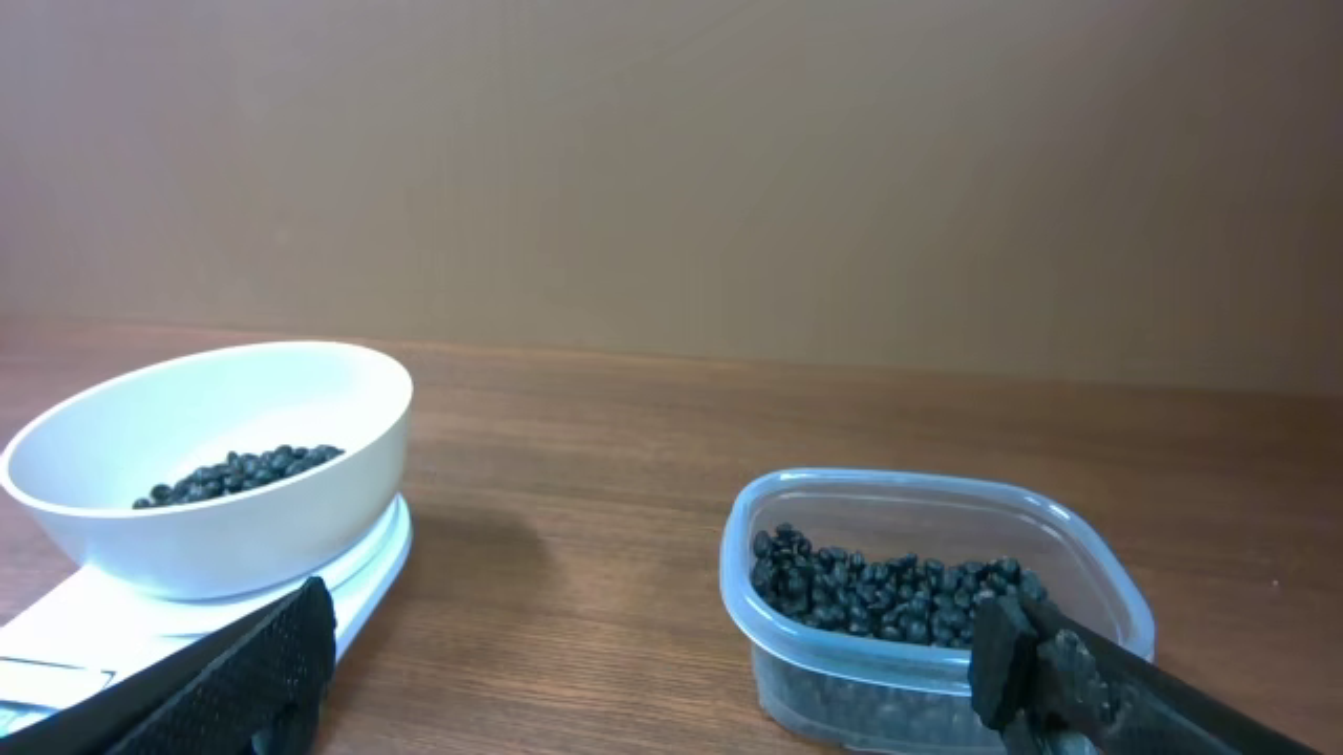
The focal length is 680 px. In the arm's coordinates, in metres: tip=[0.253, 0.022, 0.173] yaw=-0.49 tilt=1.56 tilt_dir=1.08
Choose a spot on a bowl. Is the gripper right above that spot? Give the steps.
Bowl: at (212, 462)
Spot straight below the gripper: below the image
Offset right in the image ~ -0.257 m
Offset up in the image ~ 0.254 m
Image right, in the arm's axes = (cos(yaw), sin(yaw)) = (cos(-0.49), sin(-0.49)) = (0.882, -0.471)
Image up, in the arm's axes = (-sin(yaw), cos(yaw)) = (0.471, 0.882)
Move = offset right * image right + offset up * image up = -0.257 * (0.882, -0.471) + 0.254 * (0.471, 0.882) = (-0.107, 0.345) m
Target = tip + move = (0.253, 0.022) + (-0.107, 0.345) = (0.146, 0.367) m
Length of the move = sqrt((-0.107)**2 + 0.345**2) = 0.361 m
Lined up (within 0.02 m)? 0.361 >= 0.02, so no
